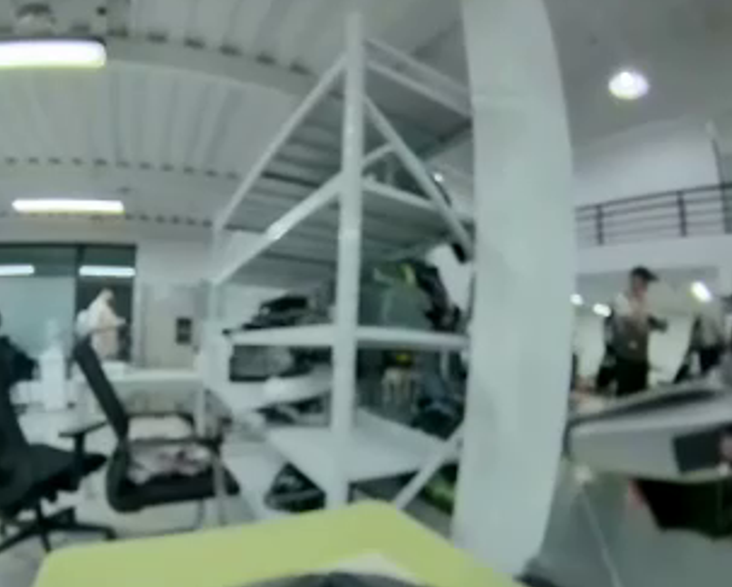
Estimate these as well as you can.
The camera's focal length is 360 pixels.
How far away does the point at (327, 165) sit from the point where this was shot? 1.81 m
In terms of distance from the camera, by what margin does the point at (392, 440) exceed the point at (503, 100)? 0.18 m
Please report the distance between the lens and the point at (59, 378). 3.90 m
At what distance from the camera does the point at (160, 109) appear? 2.75 m
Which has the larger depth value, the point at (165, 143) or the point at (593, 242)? the point at (593, 242)
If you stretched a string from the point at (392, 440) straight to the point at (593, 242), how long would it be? 6.53 m
